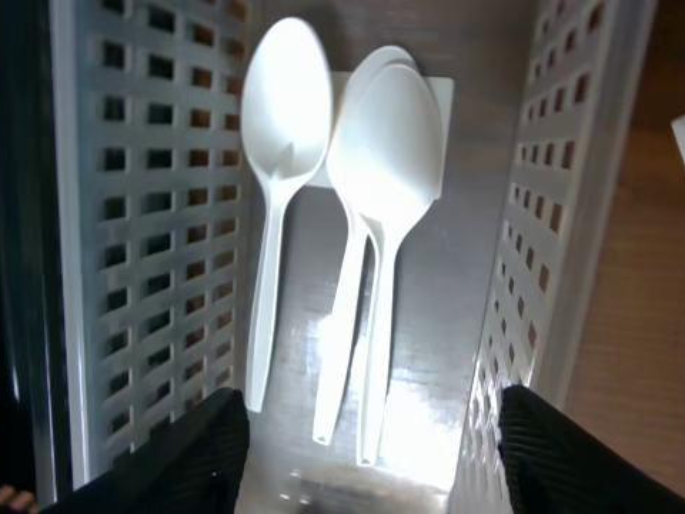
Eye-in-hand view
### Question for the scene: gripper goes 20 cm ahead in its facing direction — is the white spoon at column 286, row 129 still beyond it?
Nope

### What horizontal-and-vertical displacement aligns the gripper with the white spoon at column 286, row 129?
3.2 cm to the left, 4.1 cm up

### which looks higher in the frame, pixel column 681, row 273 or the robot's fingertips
Pixel column 681, row 273

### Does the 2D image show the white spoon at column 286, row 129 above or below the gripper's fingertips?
Above

